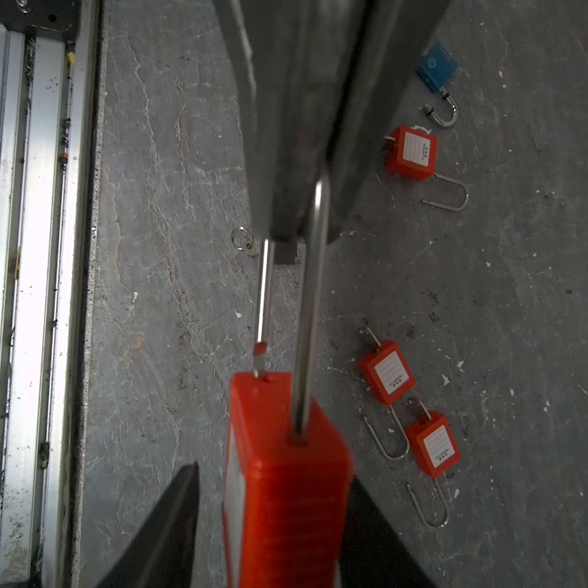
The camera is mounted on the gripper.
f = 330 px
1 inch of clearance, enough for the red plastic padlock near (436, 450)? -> No
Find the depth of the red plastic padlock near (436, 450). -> 32.5 centimeters
